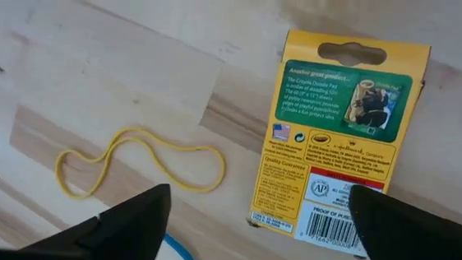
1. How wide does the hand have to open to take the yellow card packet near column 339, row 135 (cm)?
It's about 6.8 cm across.
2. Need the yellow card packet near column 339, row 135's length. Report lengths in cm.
It's 11.3 cm long.
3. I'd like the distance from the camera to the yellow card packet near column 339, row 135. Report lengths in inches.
About 5.5 in.
